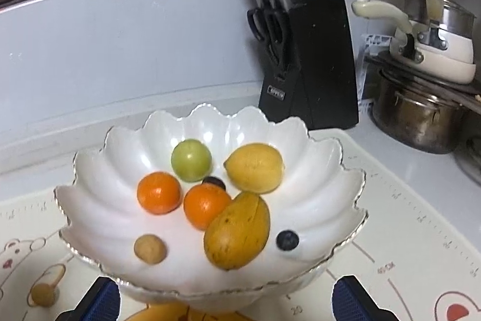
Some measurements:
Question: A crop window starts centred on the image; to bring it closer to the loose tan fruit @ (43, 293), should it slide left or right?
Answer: Left.

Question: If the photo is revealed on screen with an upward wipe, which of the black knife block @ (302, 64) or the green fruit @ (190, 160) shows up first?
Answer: The green fruit.

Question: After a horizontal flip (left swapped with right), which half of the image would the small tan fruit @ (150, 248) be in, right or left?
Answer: Right.

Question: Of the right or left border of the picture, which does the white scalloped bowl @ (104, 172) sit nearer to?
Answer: Left.

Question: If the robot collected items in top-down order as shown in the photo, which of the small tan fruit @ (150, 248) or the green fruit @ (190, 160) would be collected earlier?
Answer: The green fruit.

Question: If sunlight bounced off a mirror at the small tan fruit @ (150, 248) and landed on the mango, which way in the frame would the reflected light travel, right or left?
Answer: Right.

